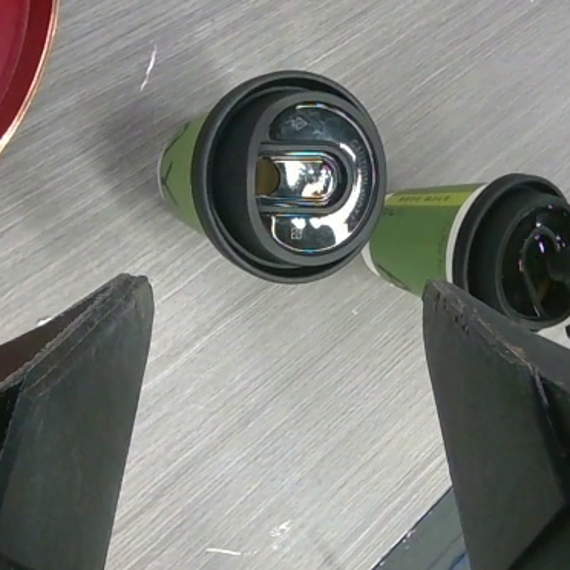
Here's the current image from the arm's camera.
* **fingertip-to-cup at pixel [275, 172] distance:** 94mm
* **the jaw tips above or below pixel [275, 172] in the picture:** below
